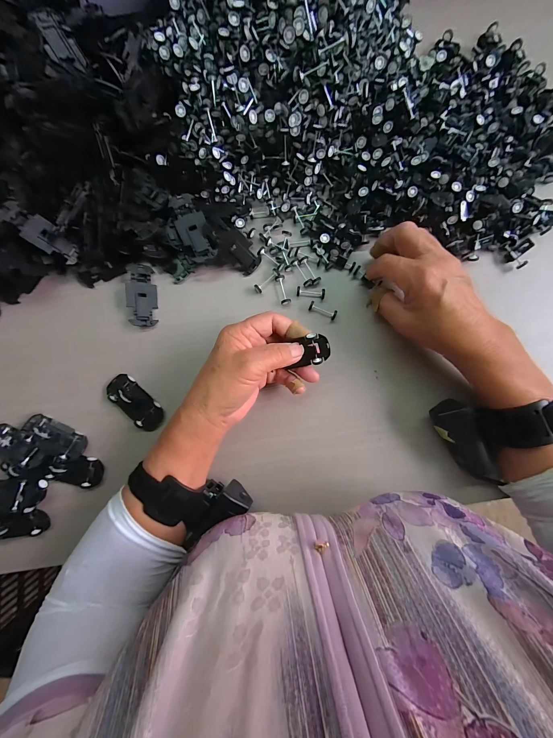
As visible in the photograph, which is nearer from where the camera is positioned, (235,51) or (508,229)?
(235,51)

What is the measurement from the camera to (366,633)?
0.492 ft

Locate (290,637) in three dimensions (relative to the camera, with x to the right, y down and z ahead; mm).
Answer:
(8, 142, 153)

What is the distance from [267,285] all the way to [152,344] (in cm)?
13.9

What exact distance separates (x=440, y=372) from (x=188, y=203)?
0.303m

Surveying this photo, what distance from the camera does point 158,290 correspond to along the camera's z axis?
311 mm

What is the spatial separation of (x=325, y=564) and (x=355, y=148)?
365 mm

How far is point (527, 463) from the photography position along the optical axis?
26.1cm

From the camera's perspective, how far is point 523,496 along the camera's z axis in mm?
274

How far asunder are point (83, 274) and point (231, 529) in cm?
29.3

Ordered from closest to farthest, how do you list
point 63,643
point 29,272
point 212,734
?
point 212,734
point 63,643
point 29,272

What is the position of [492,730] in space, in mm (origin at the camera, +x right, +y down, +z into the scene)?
(88, 148, 119)

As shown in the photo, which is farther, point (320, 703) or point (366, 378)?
point (366, 378)

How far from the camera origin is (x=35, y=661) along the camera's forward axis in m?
0.210

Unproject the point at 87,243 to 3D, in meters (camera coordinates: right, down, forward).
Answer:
(-0.185, -0.122, 0.283)

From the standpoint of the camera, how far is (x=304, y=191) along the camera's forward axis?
1.022 feet

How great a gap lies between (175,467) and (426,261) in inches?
10.59

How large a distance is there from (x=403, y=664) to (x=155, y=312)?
12.81 inches

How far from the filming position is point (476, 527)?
0.195m

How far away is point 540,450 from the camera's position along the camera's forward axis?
0.815ft

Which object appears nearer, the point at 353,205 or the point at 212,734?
the point at 212,734

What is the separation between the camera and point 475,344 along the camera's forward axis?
241 millimetres

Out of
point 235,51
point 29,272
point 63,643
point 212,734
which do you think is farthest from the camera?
point 29,272
